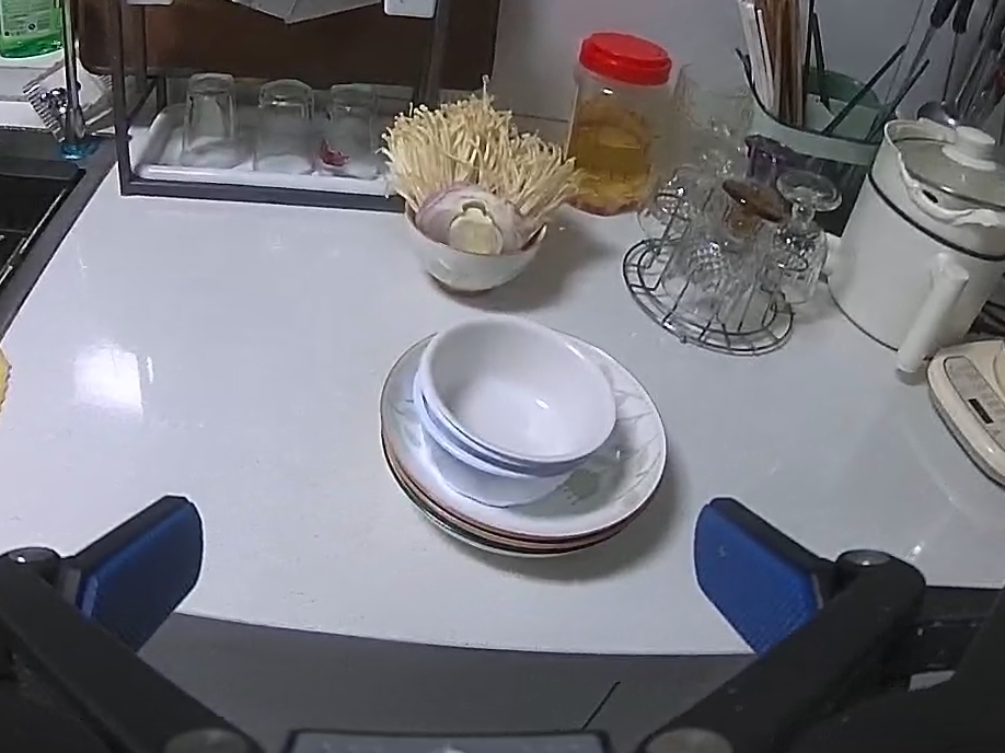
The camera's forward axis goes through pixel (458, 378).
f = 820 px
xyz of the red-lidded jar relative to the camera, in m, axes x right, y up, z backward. (0.167, 0.191, -0.781)
